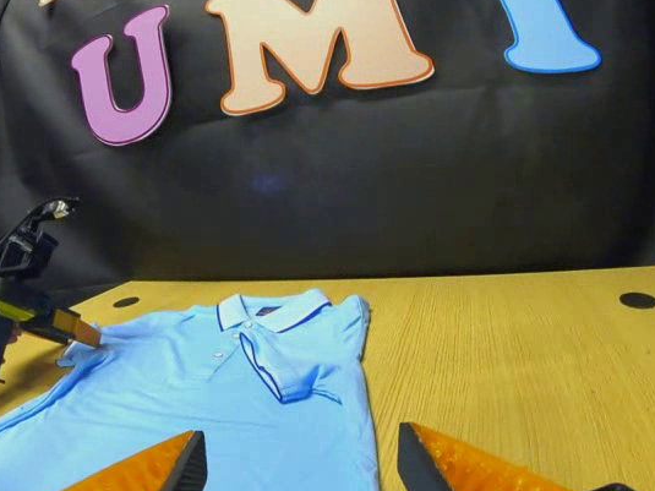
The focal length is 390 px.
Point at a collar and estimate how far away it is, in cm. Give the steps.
Pixel: (295, 306)
Endpoints: (218, 316), (319, 309)
Span in pixels = √((319 − 218)² + (316 − 309)²) = 101 px
True span ≈ 14.6 cm
Distance from the camera = focal length × true span / span in pixels = 390 × 14.6 / 101 = 56.4 cm
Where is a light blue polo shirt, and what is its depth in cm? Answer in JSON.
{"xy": [241, 370], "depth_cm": 40.8}
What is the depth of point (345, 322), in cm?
46.2
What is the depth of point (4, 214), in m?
0.83
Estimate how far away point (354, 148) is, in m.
0.59
